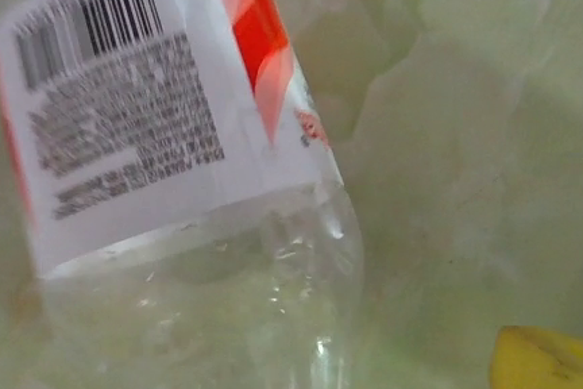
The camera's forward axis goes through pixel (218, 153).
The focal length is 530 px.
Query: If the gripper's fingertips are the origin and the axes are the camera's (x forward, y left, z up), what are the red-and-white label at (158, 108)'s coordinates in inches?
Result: -0.2, 0.5, 1.7
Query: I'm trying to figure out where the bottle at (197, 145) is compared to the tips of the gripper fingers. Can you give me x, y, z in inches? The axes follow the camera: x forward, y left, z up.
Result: -0.2, 0.2, 1.5
